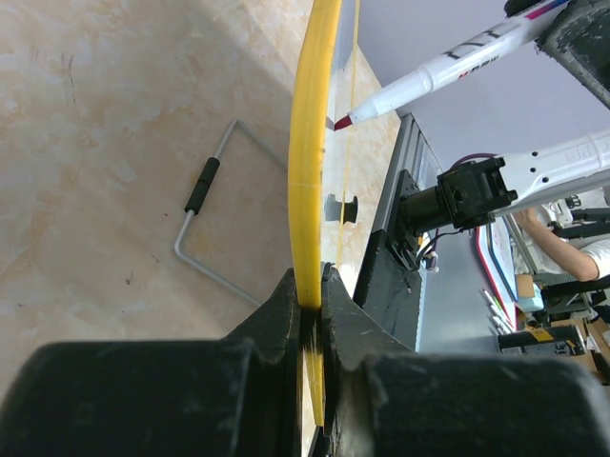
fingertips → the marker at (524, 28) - 11.5 cm.
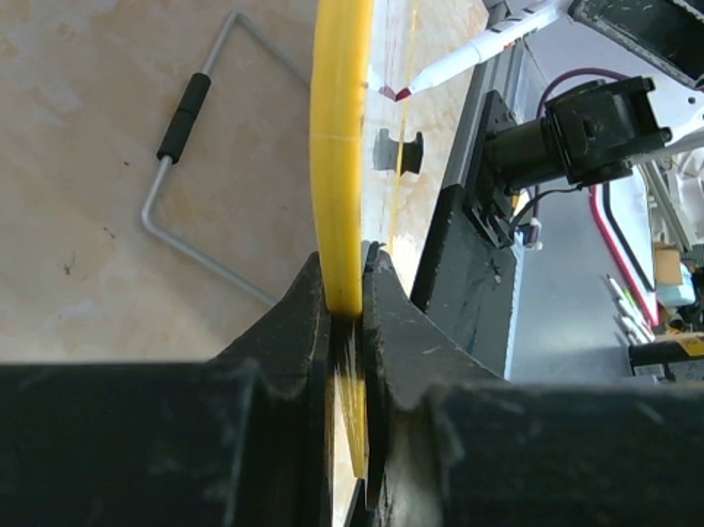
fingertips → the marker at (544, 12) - 12.9 cm.
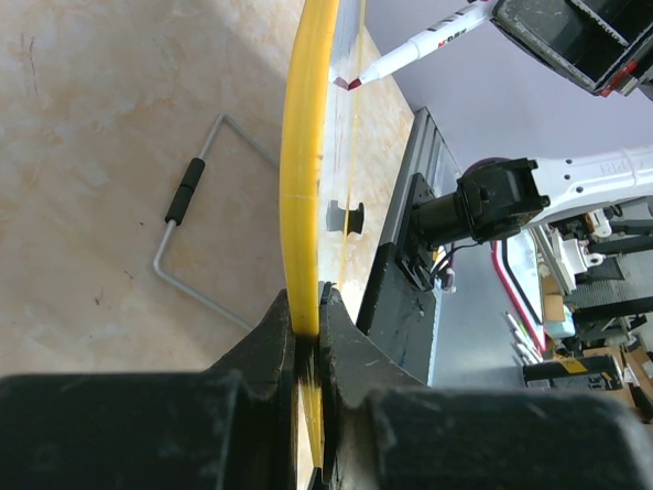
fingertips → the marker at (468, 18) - 14.6 cm.
